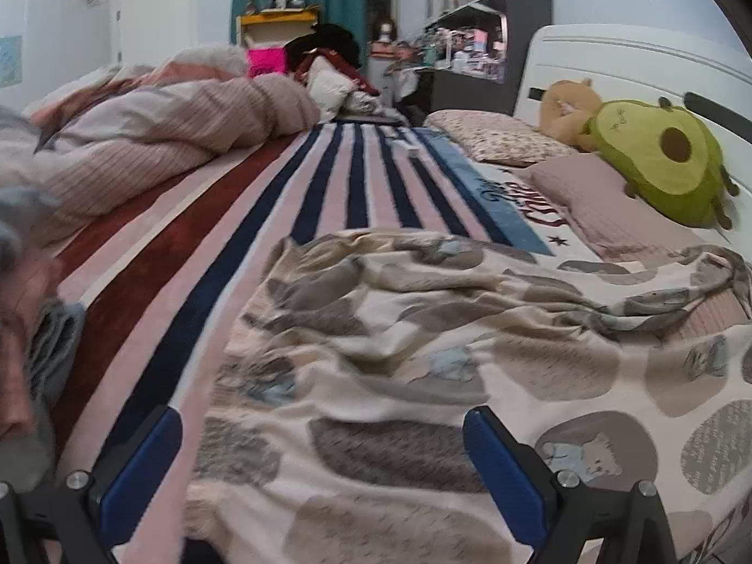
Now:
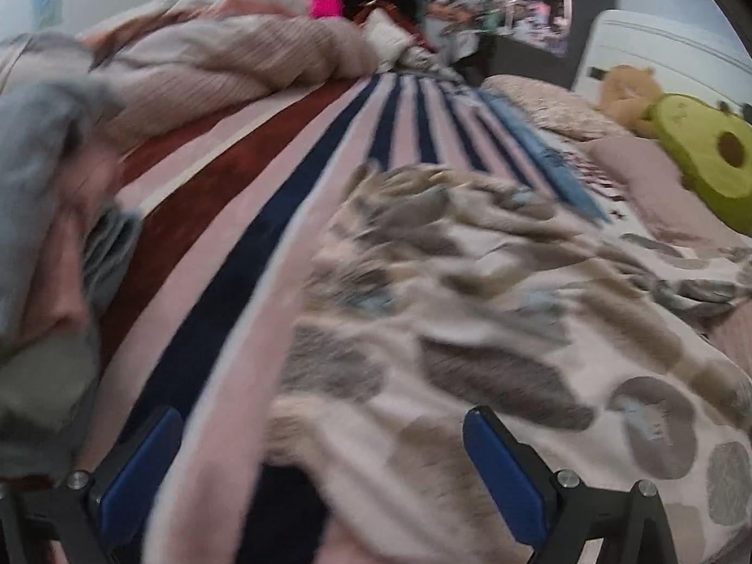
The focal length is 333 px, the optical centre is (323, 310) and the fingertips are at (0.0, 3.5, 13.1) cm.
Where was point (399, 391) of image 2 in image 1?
[294, 474]
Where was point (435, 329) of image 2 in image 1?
[336, 409]
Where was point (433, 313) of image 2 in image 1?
[334, 395]
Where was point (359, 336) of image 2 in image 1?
[258, 427]
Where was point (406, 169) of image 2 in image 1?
[327, 238]
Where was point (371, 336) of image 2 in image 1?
[269, 426]
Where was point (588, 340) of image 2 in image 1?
[508, 390]
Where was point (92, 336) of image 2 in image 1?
[44, 431]
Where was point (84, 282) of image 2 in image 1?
[33, 384]
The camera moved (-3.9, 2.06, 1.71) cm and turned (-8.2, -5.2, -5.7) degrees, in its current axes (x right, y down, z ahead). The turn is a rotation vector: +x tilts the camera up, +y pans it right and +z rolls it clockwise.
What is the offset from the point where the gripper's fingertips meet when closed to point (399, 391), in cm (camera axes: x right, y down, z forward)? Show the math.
Match in image 1: (294, 474)
Lens distortion: too large to triangulate
Depth by eye: about 13.6 cm
Right of the camera = (x - centre x) * depth / focal length = (399 - 323) * 13.6 / 333 = 3.1 cm
Down from the camera = (y - centre y) * depth / focal length = (391 - 310) * 13.6 / 333 = 3.3 cm
From the fingertips = (right, down, depth) - fingertips = (3.1, 3.3, 13.6) - (0.0, 3.5, 13.1) = (3.1, -0.2, 0.5) cm
Between the fingers? maybe
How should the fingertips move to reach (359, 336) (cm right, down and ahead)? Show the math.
Match in image 1: (258, 427)
Lens distortion: small
With the camera's turn undone = (258, 427) rotated by (8.2, 5.2, 5.7) degrees = (282, 369)
Parallax in x = 282 - 359 = -77 px
Pixels from centre = 282 - 323 = -41 px
Depth = (focal length * move right - pixels from centre * move ahead) / parallax = (333 * (-3.9) - (-41) * 1.71) / (-77) = (-1298.7 - (-70.11)) / (-77) = -1228.59 / (-77) = 16.0 cm
Right of the camera = (x - centre x) * depth / focal length = (359 - 323) * 16.0 / 333 = 1.7 cm
Down from the camera = (y - centre y) * depth / focal length = (336 - 310) * 16.0 / 333 = 1.2 cm
From the fingertips = (right, down, depth) - fingertips = (1.7, 1.2, 16.0) - (0.0, 3.5, 13.1) = (1.7, -2.3, 2.9) cm
Between the fingers? no
